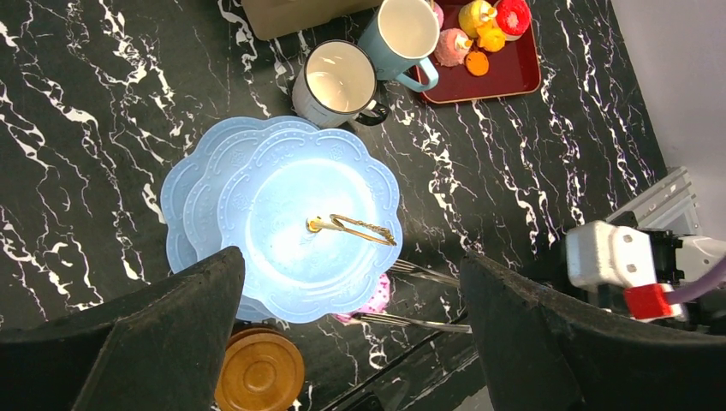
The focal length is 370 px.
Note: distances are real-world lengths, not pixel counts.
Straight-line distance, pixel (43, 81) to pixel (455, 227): 569 mm.
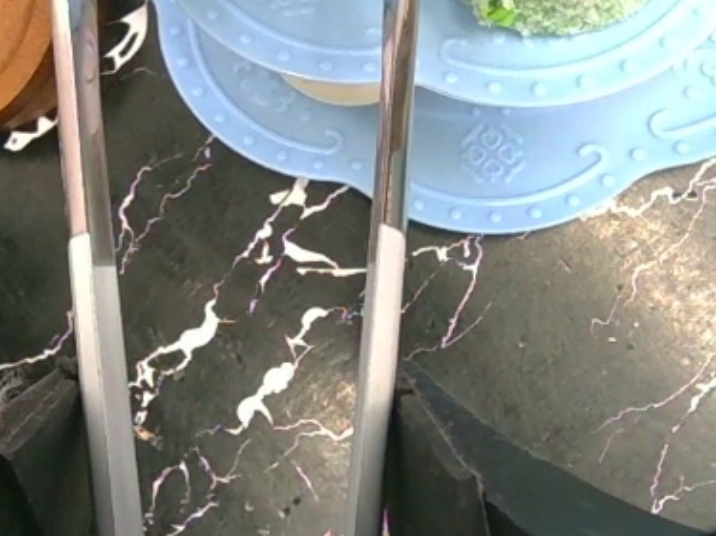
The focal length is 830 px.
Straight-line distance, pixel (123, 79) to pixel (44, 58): 37 mm.
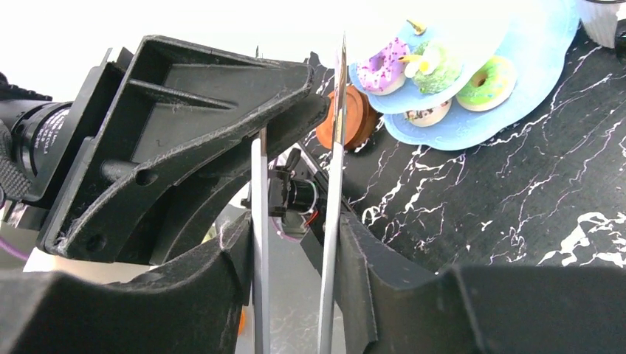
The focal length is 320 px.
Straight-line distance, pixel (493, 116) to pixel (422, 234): 177 mm.
